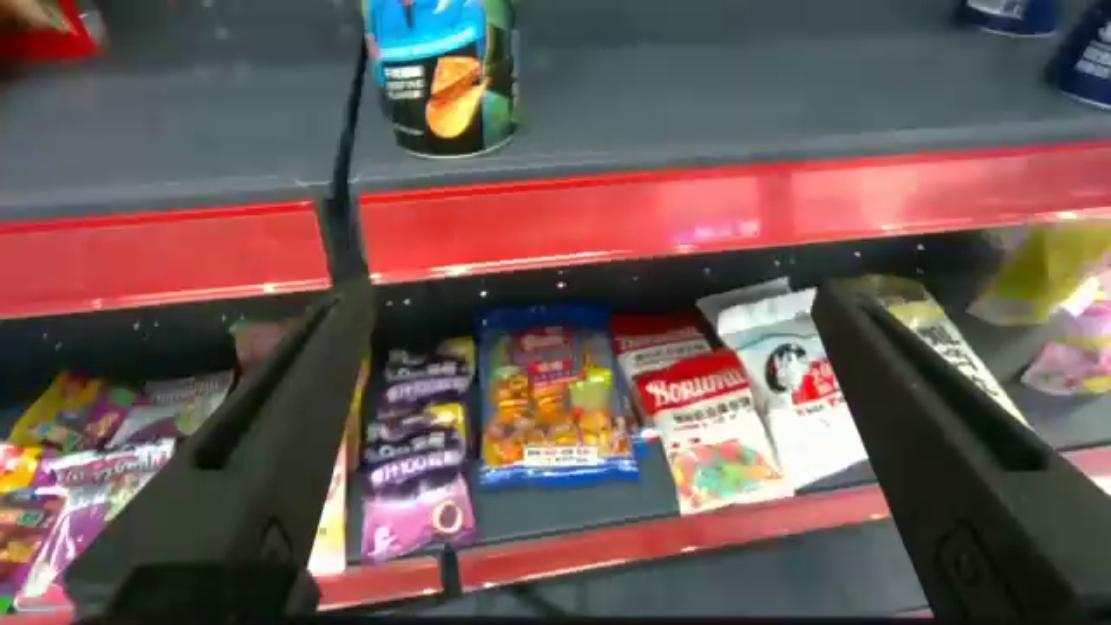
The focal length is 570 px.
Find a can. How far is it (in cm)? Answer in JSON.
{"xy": [441, 42], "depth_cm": 22.7}
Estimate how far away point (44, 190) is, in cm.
23.7
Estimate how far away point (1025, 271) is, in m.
0.681
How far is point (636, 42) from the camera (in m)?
0.371
